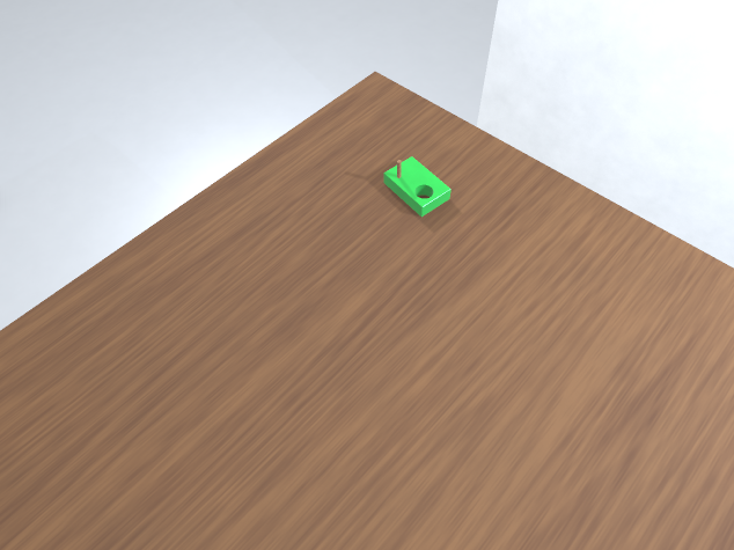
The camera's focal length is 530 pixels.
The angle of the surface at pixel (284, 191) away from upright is 90°.
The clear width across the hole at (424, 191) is 2.4 centimeters.
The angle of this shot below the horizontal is 56°.
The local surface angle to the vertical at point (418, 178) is 89°.
